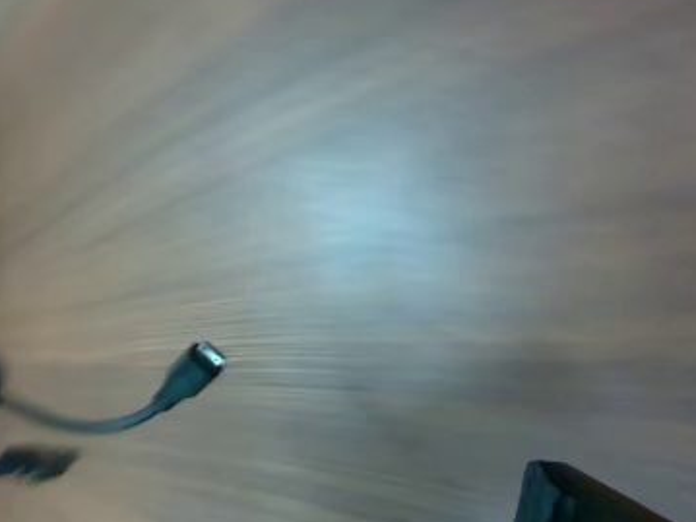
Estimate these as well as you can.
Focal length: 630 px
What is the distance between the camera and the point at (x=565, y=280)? 25.4 centimetres
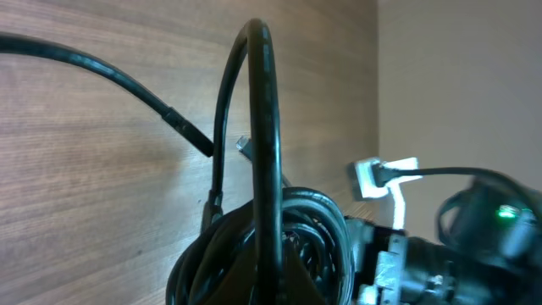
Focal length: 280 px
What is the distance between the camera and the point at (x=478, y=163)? 66.4 centimetres
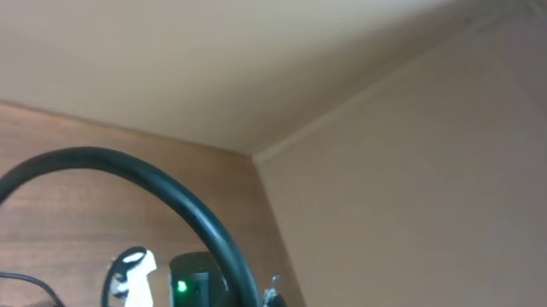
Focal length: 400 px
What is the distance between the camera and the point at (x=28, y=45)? 53.5 centimetres
